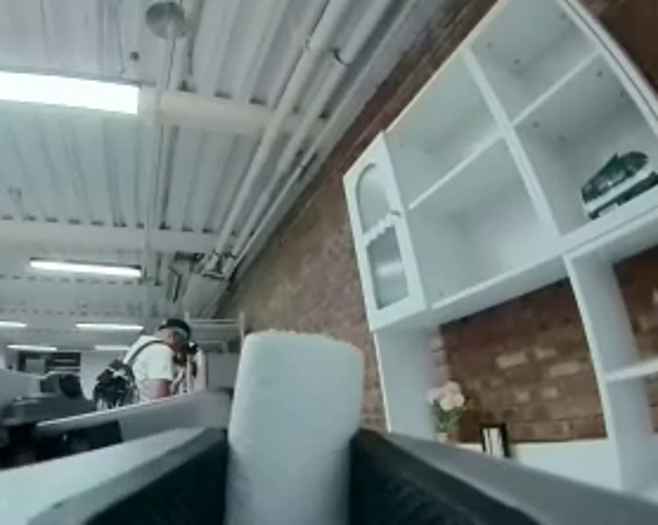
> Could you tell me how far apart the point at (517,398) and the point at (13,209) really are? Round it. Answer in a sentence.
Measured in 3D, the distance from the point at (517,398) to the point at (13,209) is 4.3 m.
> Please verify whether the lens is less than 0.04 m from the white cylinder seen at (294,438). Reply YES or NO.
NO
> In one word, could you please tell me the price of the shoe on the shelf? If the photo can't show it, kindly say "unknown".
Unknown
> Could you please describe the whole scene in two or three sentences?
The view looks up from between two gripper jaws in a large indoor space with a white corrugated ceiling, pipes and strip lights. A white shelving unit with a shoe on one shelf and flowers lower down stands against a brick wall on the right. In the background on the left, a person in a white top and dark cap carries a dark backpack.
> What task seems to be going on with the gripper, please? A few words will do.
Gripping a white, roll-like object.
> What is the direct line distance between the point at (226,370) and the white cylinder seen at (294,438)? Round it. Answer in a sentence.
The actual distance between the point at (226,370) and the white cylinder seen at (294,438) is close to 3.4 m.
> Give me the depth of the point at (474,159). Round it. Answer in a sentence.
Judging by eye, the point at (474,159) is 0.9 m from the camera.
